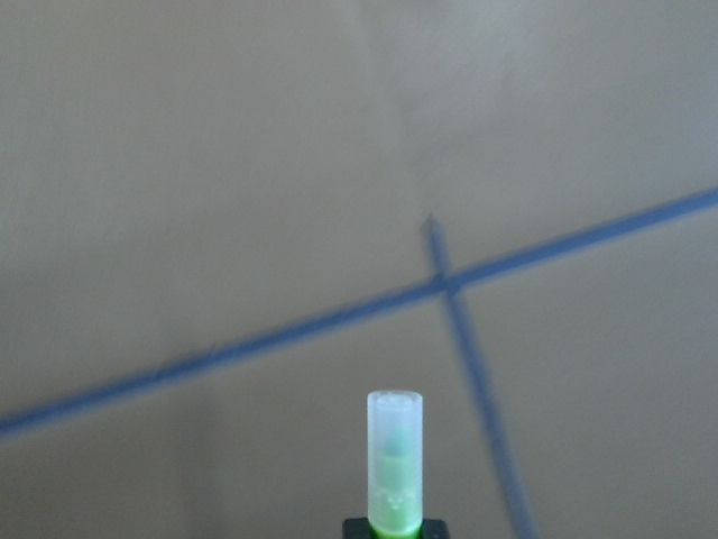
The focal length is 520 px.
Camera distance of the spot at (605, 240)? [centimetres]
Answer: 30.4 cm
Quick one: depth of the spot at (491, 400)? [centimetres]
Answer: 28.3 cm
How much farther into the scene does the spot at (576, 17) lie than the spot at (441, 339)? [centimetres]
Answer: 4.6 cm
What's the as-the-crow-flies distance from the spot at (605, 240) to the spot at (554, 255)? [centimetres]
Answer: 3.1 cm
Checking: how far is the spot at (479, 91) from the spot at (576, 17)? [centimetres]
Answer: 8.4 cm
Depth reading at the spot at (554, 255)? [centimetres]
Answer: 30.2 cm
distance from camera to the spot at (479, 91)? [centimetres]
Answer: 32.8 cm
14 cm: is the spot at (454, 275) farther than that from the camera? (yes/no)
Answer: Yes
